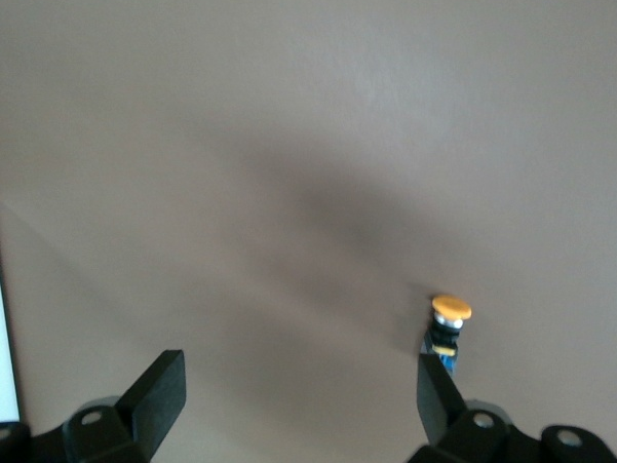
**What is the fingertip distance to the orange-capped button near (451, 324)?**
Roughly 266 mm

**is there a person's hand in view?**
no, there isn't

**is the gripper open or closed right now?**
it's open

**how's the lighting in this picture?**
it's fairly dim and soft, with a blurry shadow across the pale surface.

